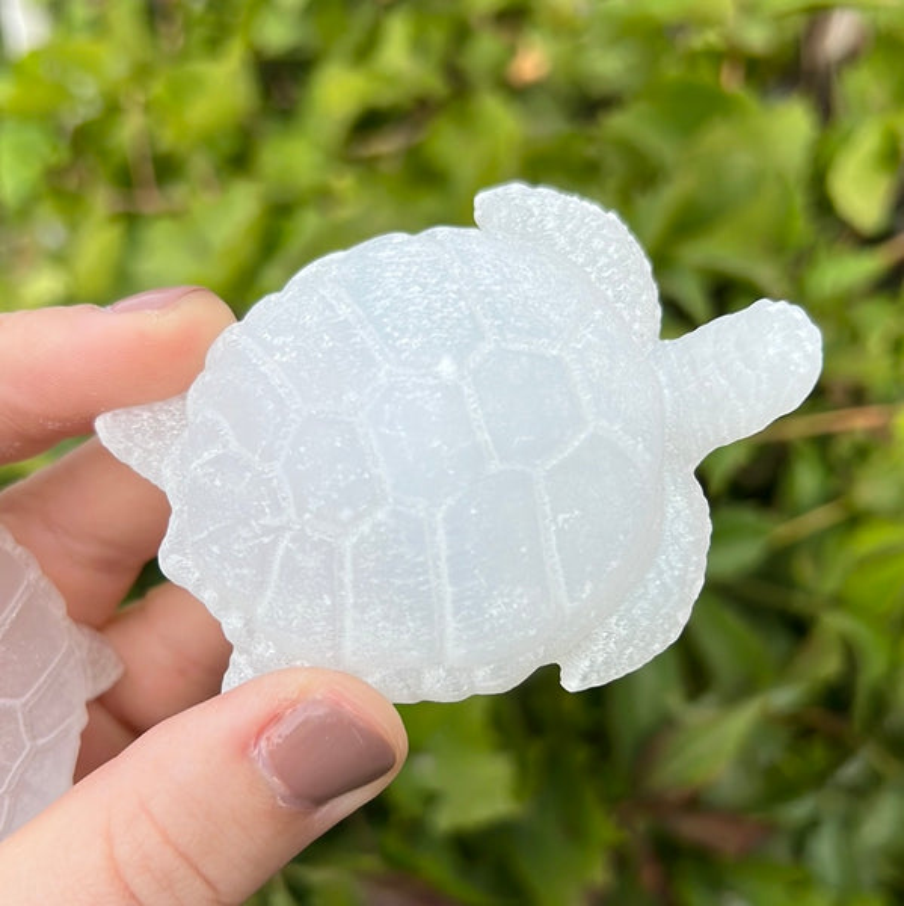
Measured across, the turtle shell at x=420, y=468 comes to 4.4 cm.
